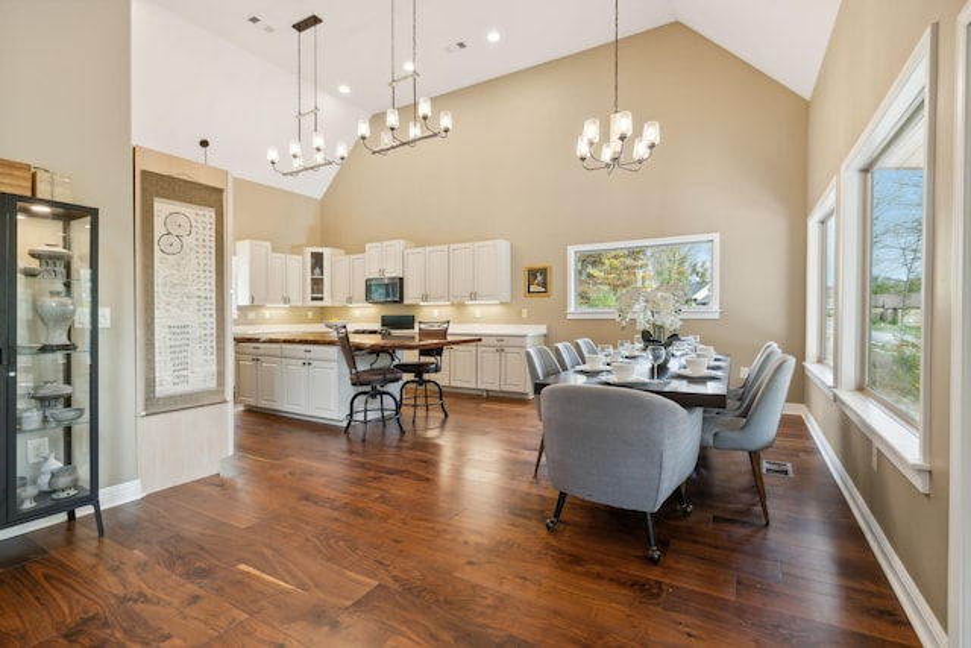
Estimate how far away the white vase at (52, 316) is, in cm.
238.7
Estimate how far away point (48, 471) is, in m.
2.389
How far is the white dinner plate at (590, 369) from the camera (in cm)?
328.9
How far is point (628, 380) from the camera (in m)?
2.699
